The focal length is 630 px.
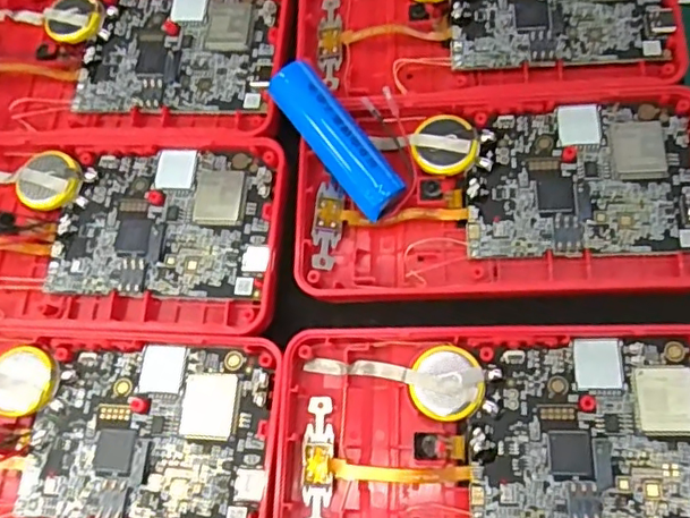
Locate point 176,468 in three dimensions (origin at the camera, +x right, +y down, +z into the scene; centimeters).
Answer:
(-4.6, 5.7, 17.7)

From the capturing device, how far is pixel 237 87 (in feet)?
0.695

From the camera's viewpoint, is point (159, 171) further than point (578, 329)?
Yes

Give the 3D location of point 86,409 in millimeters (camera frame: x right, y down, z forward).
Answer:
(-73, 43, 187)

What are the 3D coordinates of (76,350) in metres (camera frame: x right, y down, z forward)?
(-0.078, 0.027, 0.191)

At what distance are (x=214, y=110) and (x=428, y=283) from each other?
9.2 cm

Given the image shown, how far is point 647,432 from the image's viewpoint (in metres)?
0.156

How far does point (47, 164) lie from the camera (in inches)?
8.25

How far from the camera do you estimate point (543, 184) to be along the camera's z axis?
18.3 cm

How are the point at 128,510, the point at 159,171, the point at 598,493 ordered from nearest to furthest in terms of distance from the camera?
the point at 598,493
the point at 128,510
the point at 159,171

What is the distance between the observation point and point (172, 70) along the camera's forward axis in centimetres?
21.8

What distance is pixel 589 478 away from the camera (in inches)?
6.12

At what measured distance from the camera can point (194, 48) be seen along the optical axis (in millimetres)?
218

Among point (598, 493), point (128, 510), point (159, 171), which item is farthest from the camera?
point (159, 171)

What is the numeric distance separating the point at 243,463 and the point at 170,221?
76 mm

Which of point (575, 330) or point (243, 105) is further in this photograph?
point (243, 105)

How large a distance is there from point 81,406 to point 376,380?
0.085 metres

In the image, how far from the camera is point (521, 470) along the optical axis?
159mm

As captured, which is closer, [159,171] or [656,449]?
[656,449]

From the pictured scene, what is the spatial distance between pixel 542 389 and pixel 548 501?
2.8cm

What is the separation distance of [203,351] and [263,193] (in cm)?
5.1

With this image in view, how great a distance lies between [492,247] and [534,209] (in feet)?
0.056

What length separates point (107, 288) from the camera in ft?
0.648
